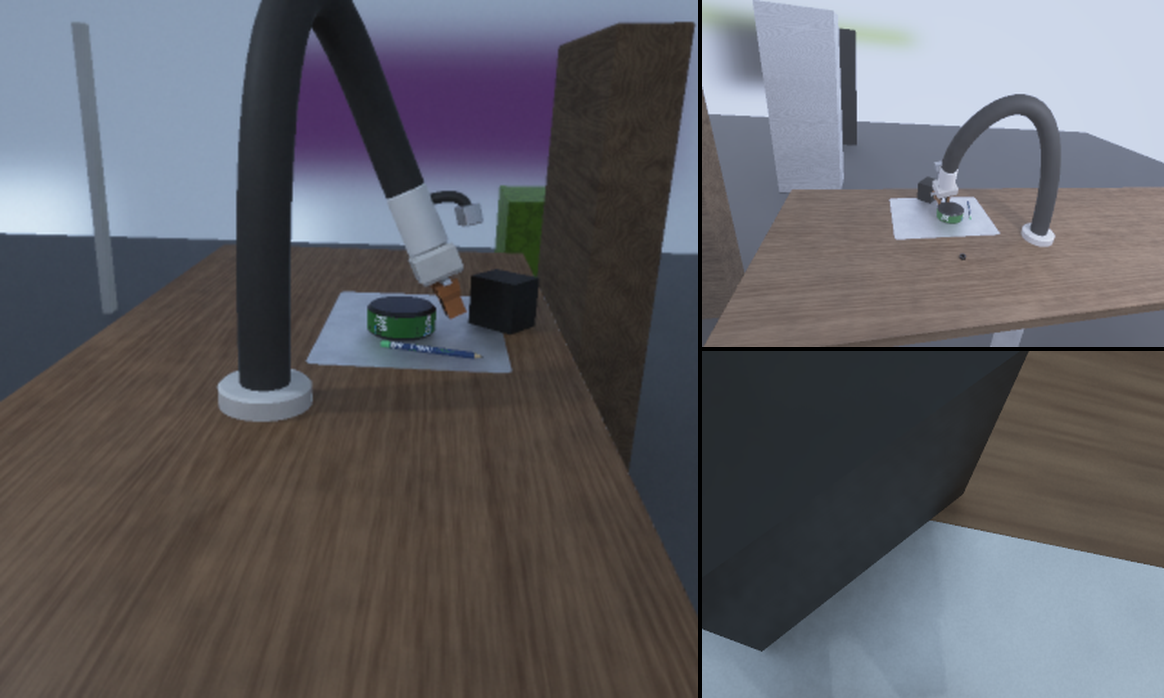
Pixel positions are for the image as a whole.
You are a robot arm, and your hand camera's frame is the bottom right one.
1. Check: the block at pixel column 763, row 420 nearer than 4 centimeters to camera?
no
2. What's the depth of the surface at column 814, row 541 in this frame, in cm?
approximately 8.5 centimeters
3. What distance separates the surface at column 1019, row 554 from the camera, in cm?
approximately 13.8 centimeters
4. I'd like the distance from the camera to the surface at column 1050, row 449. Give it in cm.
approximately 15.0 centimeters
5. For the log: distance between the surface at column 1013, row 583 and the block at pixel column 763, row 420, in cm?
approximately 8.2 centimeters
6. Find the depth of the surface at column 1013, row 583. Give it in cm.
approximately 13.5 centimeters
